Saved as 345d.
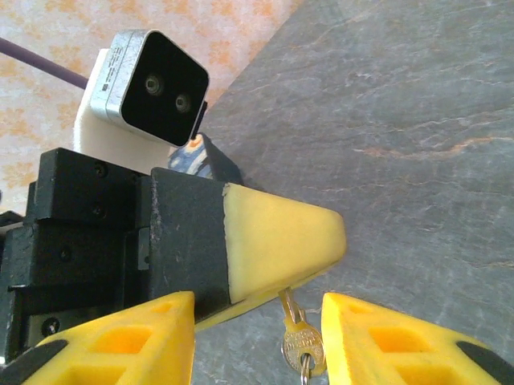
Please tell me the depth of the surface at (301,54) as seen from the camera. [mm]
516 mm

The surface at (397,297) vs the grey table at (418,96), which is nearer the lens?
the surface at (397,297)

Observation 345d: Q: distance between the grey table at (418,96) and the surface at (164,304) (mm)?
333 mm

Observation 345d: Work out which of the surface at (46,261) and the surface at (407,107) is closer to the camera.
the surface at (46,261)

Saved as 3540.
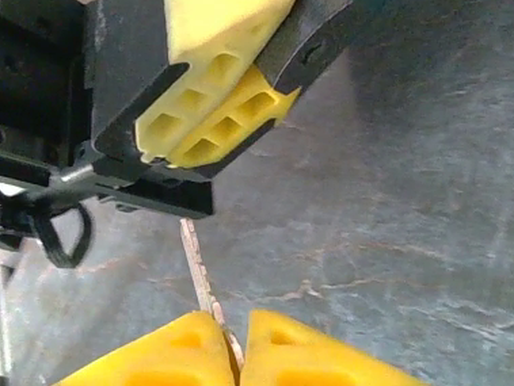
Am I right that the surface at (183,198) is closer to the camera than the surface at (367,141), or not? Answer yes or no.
yes

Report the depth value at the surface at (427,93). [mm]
228 mm

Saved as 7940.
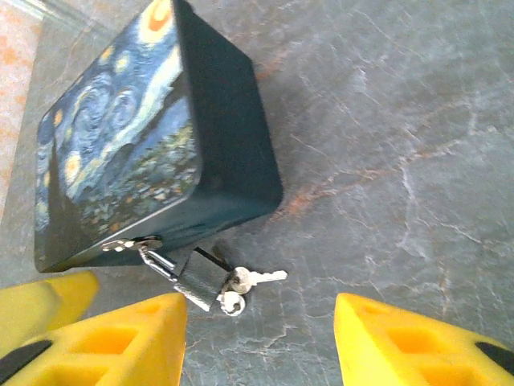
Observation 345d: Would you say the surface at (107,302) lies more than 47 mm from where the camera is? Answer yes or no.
yes

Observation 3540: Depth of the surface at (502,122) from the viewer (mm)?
195 mm

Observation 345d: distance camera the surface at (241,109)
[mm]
535 mm

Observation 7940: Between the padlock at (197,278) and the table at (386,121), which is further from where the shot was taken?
the padlock

